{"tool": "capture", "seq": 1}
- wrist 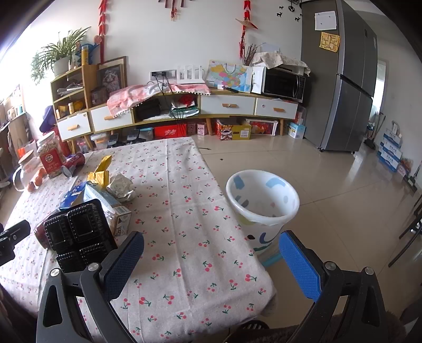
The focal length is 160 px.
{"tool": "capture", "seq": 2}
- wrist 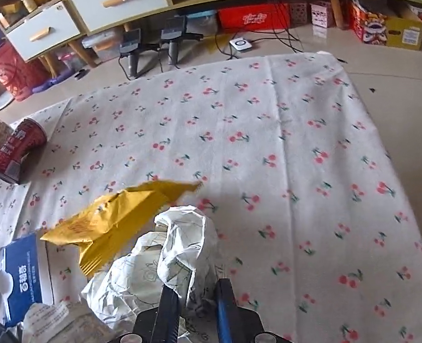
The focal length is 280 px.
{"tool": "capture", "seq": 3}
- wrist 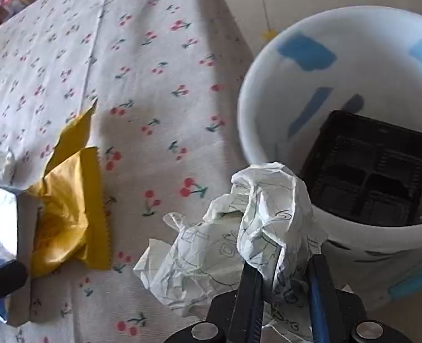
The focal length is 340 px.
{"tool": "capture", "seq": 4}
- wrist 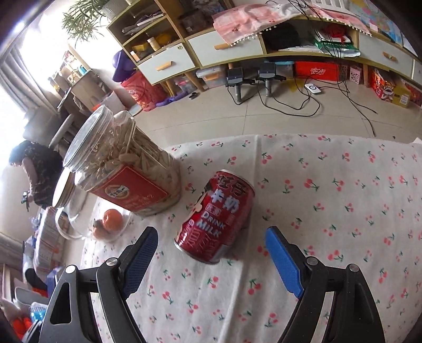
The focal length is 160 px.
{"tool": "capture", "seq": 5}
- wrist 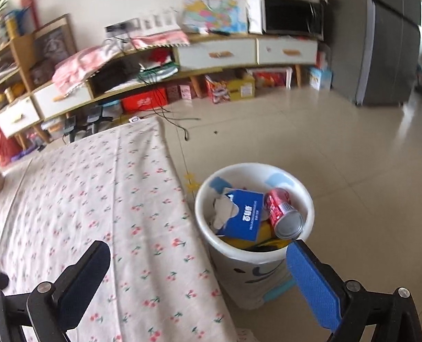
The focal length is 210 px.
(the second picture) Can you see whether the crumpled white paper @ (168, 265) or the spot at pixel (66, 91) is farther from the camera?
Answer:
the spot at pixel (66, 91)
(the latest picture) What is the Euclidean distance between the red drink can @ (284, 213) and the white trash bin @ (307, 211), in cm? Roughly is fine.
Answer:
about 5 cm
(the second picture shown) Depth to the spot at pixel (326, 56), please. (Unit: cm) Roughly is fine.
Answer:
about 34 cm
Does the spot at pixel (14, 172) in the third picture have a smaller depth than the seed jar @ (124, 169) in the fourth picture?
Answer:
no
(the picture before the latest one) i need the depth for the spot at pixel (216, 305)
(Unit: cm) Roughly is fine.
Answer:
about 14 cm
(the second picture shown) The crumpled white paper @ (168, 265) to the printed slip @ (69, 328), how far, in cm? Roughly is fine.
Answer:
about 14 cm
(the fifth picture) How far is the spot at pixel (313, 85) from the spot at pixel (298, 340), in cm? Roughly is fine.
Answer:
about 162 cm
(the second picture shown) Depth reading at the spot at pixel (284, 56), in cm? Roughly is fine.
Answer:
about 34 cm
